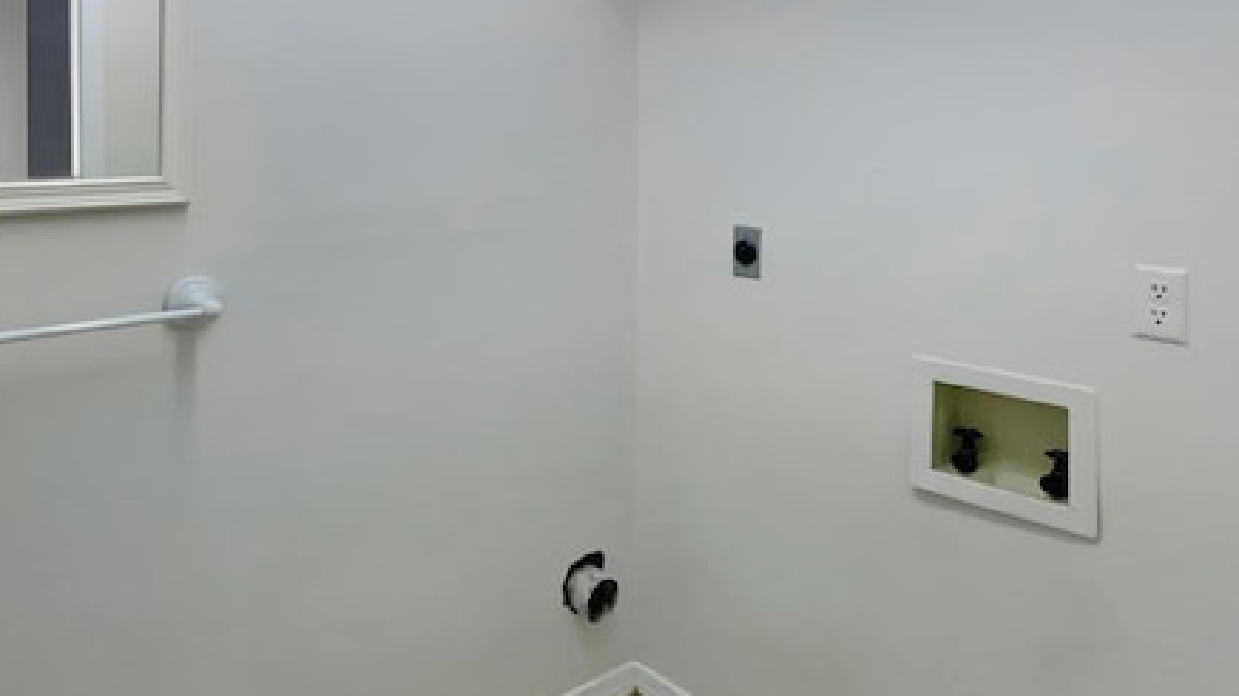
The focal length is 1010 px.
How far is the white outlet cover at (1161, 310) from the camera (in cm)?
148.0
